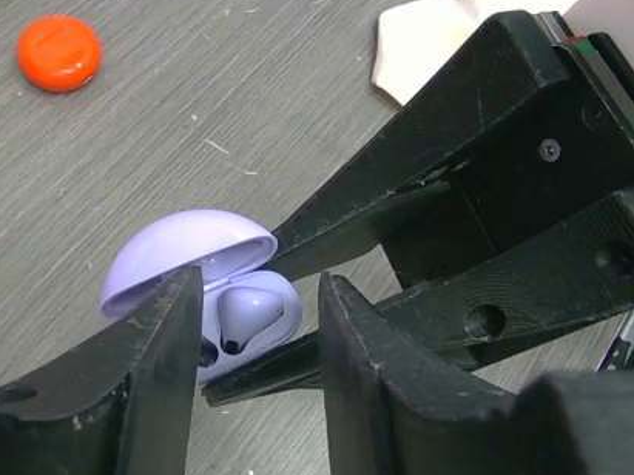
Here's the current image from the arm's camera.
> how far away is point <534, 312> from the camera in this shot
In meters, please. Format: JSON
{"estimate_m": 0.140}
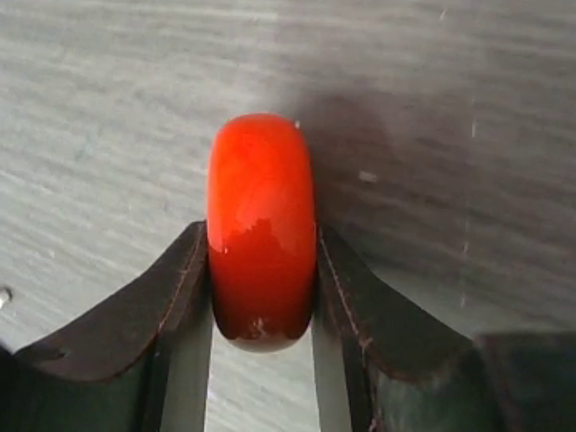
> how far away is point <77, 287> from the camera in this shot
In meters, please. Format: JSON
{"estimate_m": 0.222}
